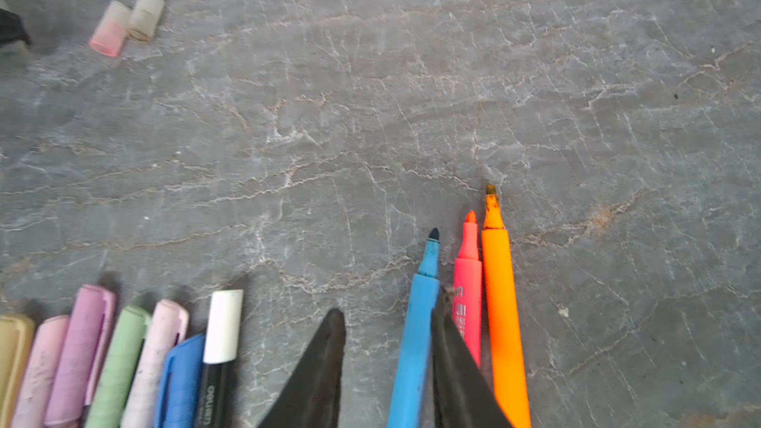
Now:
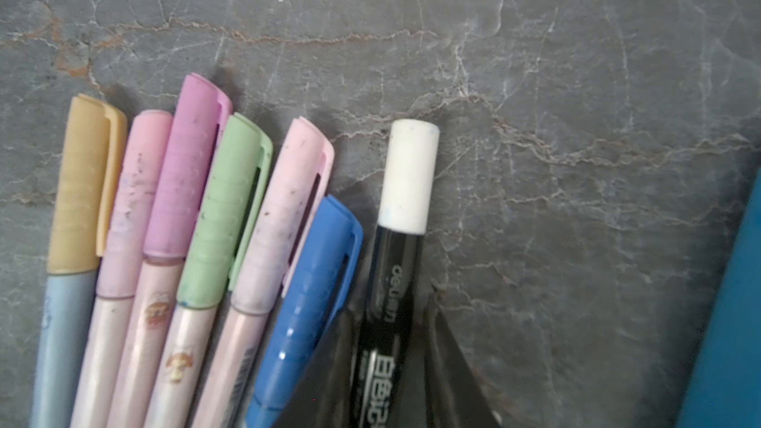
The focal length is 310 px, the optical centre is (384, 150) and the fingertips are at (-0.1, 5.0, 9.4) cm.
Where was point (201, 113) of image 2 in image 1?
[90, 312]
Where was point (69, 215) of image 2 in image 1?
out of view
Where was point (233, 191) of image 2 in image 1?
[123, 362]
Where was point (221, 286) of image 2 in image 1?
out of view
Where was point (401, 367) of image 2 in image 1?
out of view
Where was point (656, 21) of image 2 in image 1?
[363, 199]
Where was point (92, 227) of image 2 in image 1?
out of view
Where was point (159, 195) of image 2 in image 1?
[58, 378]
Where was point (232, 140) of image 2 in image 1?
[121, 326]
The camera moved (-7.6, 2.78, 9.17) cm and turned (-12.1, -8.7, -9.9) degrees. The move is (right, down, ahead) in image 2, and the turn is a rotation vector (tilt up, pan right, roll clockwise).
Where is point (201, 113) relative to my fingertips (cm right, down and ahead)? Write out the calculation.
Match in image 1: (90, 312)
Lens distortion: small, but non-square pixels can throw off triangulation
Estimated depth: about 10.5 cm
Right of the camera = (x - centre x) * depth / focal length = (201 - 384) * 10.5 / 310 = -6.2 cm
Down from the camera = (y - centre y) * depth / focal length = (113 - 150) * 10.5 / 310 = -1.3 cm
Offset = (right, down, depth) - fingertips = (-6.2, -1.3, 10.5) - (-0.1, 5.0, 9.4) = (-6.1, -6.3, 1.1) cm
Between the fingers? no
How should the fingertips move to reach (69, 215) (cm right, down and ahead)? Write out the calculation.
Match in image 1: out of view, so can't triangulate
Estimated depth: about 10.3 cm
Right of the camera: about -10.6 cm
Down from the camera: about 2.0 cm
Offset = (right, down, depth) - fingertips = (-10.6, 2.0, 10.3) - (-0.1, 5.0, 9.4) = (-10.5, -3.0, 0.9) cm
Between the fingers? no
